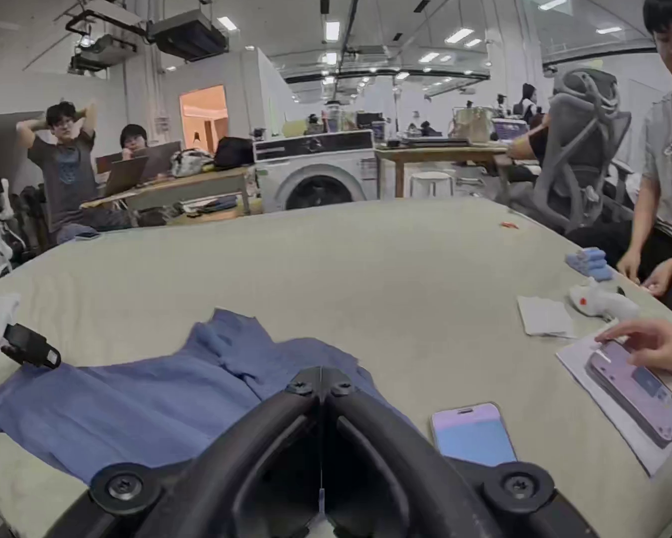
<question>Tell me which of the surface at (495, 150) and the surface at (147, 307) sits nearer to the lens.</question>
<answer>the surface at (147, 307)</answer>
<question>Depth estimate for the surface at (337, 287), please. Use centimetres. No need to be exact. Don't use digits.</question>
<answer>fifty centimetres</answer>
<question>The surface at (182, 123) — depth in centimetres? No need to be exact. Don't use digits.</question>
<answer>five hundred sixteen centimetres</answer>
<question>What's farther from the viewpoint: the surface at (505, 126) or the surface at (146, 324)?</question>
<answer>the surface at (505, 126)</answer>
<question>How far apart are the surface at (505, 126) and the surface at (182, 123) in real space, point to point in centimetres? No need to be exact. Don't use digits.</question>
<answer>six hundred twenty-six centimetres</answer>
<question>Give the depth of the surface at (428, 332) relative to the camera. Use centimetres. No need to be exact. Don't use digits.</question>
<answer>thirty-seven centimetres</answer>
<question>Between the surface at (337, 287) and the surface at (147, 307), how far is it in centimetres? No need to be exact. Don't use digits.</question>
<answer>thirty-seven centimetres</answer>
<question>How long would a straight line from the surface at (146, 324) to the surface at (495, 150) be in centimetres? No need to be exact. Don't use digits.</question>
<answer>one hundred fifty-nine centimetres</answer>
